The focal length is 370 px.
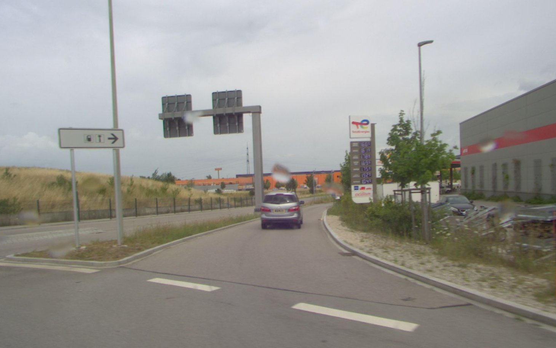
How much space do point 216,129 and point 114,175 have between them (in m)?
35.1

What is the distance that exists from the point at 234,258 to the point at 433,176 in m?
7.58

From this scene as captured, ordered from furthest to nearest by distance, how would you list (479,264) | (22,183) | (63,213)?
1. (22,183)
2. (63,213)
3. (479,264)

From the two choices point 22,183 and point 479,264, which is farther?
point 22,183

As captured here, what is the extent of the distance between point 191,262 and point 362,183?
17.1m

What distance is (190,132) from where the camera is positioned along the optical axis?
28.4 m

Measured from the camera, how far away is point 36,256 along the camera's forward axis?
8.92 m

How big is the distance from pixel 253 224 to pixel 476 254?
12634mm

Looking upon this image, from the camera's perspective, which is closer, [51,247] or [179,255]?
[179,255]

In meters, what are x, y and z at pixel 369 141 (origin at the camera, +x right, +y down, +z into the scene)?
(5.89, -1.99, 23.97)

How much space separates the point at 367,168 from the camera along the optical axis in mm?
23644

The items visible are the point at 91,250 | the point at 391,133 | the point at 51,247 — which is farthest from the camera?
the point at 391,133

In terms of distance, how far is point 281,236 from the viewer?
43.4 feet

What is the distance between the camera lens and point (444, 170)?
42.3 feet

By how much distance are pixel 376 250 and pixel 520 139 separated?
101ft

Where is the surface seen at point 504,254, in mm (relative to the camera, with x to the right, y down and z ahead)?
(5133, 1764, 8329)

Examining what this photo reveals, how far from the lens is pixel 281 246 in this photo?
34.1 ft

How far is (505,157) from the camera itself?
35759 mm

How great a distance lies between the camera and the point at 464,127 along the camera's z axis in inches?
1835

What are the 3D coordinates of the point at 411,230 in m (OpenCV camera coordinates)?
(5.68, 2.31, 15.77)

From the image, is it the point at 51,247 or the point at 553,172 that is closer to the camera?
the point at 51,247

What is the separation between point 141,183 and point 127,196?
39.7ft

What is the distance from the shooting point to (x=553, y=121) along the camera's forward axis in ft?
91.5
